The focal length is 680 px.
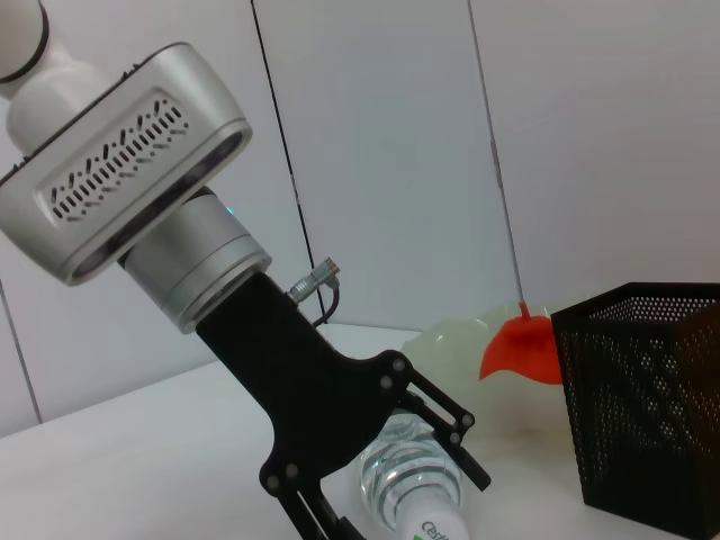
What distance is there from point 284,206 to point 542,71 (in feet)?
1.544

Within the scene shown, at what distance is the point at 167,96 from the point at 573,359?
242 mm

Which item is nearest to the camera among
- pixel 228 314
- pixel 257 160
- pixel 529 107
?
pixel 228 314

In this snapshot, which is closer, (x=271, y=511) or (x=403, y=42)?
(x=271, y=511)

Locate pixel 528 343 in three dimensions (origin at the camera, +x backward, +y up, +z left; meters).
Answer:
(-0.512, -0.054, -0.121)

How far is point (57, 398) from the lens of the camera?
821mm

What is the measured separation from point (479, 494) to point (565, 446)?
0.077 m

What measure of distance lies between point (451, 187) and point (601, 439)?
43.3 centimetres

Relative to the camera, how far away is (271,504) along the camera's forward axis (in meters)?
0.468

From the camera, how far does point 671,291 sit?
0.384 meters

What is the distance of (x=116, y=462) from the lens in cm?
61.5

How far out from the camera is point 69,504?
54.5 centimetres

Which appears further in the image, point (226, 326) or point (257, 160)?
point (257, 160)

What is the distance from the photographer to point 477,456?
1.548 feet

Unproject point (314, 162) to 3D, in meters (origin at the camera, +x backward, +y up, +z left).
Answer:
(-0.947, 0.152, 0.073)

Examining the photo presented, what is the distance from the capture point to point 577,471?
0.420 m

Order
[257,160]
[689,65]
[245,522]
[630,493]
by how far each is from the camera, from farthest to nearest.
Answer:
[257,160], [689,65], [245,522], [630,493]

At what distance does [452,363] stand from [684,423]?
29.7 cm

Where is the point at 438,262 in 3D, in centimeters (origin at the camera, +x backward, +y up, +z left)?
(-80.3, 1.1, -8.4)

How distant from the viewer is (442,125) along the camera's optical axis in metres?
0.738

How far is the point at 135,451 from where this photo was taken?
635 mm

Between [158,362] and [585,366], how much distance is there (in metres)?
0.661

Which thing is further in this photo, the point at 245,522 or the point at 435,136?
the point at 435,136
